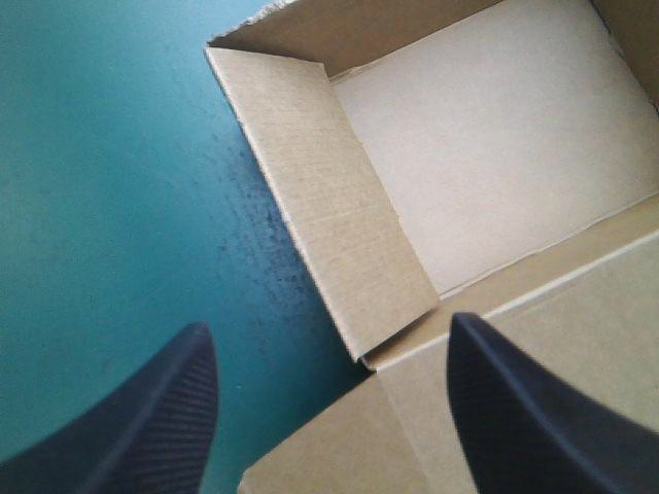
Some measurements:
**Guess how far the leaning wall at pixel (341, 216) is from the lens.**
Around 0.292 metres.

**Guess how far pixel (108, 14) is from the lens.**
Around 0.390 metres.

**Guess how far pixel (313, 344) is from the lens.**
Around 0.351 metres.

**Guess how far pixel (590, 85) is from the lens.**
Around 0.379 metres.

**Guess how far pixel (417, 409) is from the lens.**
Around 0.248 metres.

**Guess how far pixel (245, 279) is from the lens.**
Around 0.359 metres.

